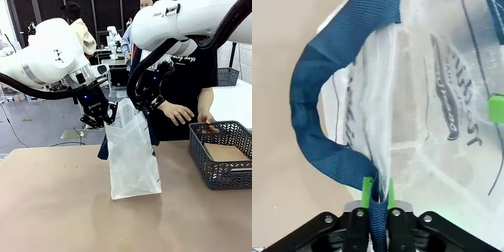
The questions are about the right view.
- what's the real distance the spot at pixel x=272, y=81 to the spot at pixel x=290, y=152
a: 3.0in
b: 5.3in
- b
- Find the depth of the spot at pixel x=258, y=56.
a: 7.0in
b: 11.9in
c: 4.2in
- b
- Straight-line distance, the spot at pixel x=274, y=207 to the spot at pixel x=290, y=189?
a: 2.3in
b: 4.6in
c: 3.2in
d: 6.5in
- a
